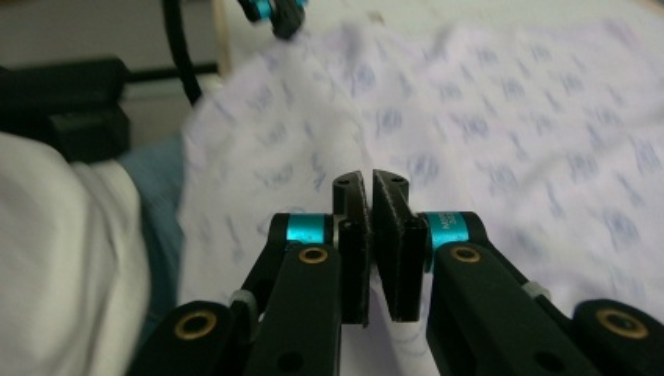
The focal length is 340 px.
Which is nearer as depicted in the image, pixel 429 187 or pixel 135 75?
pixel 429 187

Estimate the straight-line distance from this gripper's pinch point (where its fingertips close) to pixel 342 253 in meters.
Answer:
0.033

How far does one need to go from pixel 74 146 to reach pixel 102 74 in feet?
2.583

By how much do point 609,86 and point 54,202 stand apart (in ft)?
1.575

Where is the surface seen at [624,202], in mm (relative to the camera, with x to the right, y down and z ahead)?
(199, 10, 230)

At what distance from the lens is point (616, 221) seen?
220 mm

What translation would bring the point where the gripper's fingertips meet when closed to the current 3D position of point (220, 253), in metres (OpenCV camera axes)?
(-0.075, 0.033, 0.091)

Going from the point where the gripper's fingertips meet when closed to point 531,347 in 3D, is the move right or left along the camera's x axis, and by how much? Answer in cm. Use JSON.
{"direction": "right", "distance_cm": 1.9}

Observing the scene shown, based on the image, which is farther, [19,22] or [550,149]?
[19,22]

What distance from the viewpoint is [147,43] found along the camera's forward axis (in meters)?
1.456

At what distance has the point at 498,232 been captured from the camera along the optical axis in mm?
214

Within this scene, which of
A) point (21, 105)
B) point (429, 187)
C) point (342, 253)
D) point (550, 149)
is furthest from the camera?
point (21, 105)

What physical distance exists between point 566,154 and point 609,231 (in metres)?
0.068

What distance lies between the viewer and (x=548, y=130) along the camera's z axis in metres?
0.274

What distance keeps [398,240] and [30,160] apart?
1.039 feet

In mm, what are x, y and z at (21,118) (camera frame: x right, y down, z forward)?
(-339, -76, 369)

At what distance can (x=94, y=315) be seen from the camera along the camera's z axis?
0.229 m

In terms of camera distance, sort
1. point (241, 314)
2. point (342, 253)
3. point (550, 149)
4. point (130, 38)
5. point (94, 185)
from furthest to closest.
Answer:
1. point (130, 38)
2. point (94, 185)
3. point (550, 149)
4. point (342, 253)
5. point (241, 314)

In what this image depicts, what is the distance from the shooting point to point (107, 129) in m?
1.017

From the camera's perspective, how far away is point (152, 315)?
265 mm

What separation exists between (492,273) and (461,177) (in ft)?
0.618

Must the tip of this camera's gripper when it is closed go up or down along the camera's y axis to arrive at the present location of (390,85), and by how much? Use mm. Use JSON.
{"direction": "up", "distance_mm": 94}

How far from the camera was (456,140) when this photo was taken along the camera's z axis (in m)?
0.266

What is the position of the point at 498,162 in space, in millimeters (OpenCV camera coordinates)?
(124, -19, 252)

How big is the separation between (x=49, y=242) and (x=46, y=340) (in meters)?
0.066

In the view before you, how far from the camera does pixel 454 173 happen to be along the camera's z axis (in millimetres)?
241

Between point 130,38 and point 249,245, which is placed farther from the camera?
point 130,38
